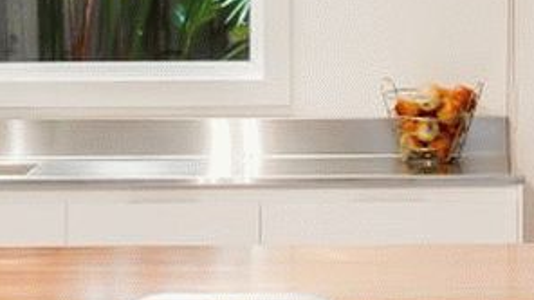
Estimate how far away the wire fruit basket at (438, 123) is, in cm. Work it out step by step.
Opposite edges: (386, 102), (479, 102)
True size ≈ 22.5 cm
Size in the image = 479 − 386 = 93 px
Focal length ≈ 2350 px
Distance from the camera = focal length × true size ÷ size in the image = 2350 × 22.5 ÷ 93 = 568.5 cm
